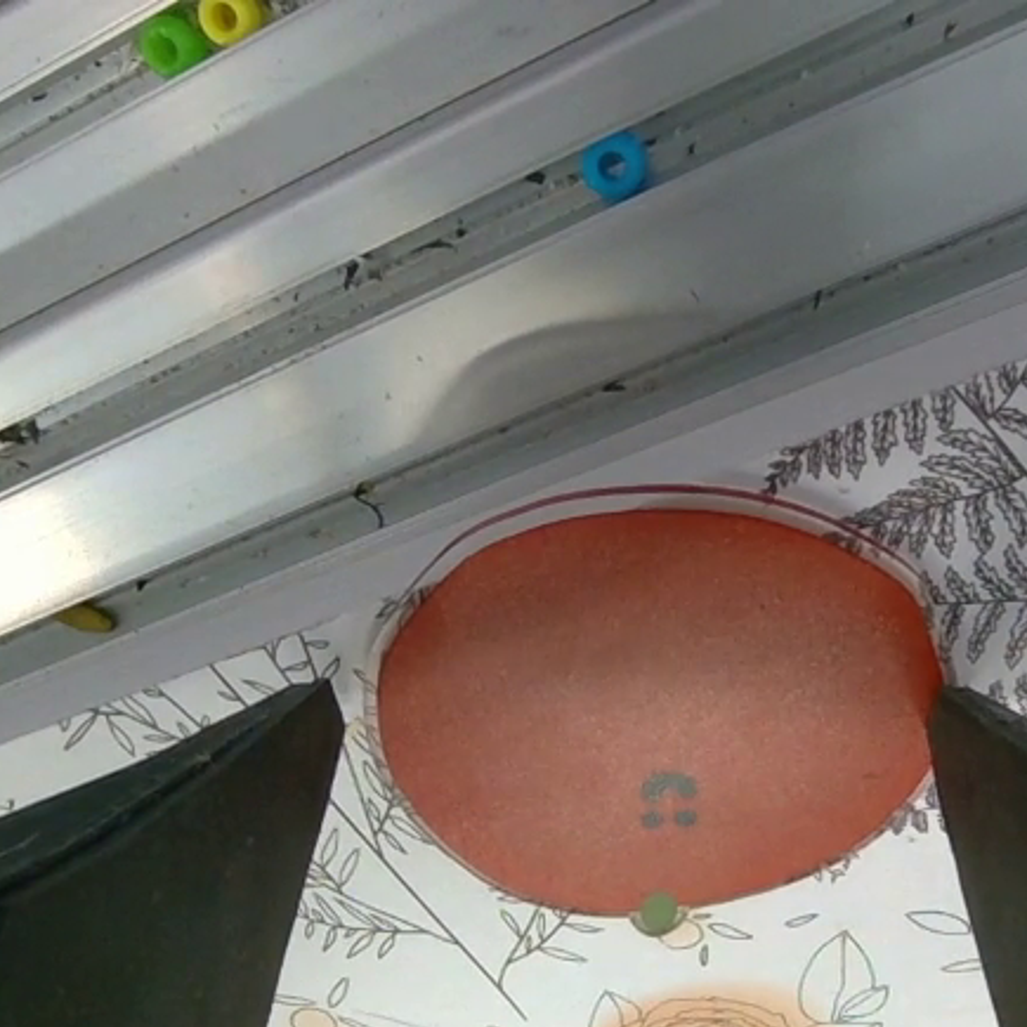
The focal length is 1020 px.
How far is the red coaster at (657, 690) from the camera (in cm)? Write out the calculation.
True size ≈ 8.5 cm
Edge pixels: (383, 738), (941, 678)
Apparent size = √((941 - 383)² + (738 - 678)²) = 561 px
Depth = focal length · true size / apparent size = 1020 · 8.5 / 561 = 15.5 cm
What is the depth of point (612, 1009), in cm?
19.3
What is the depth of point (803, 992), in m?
0.189
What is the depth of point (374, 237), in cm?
13.9
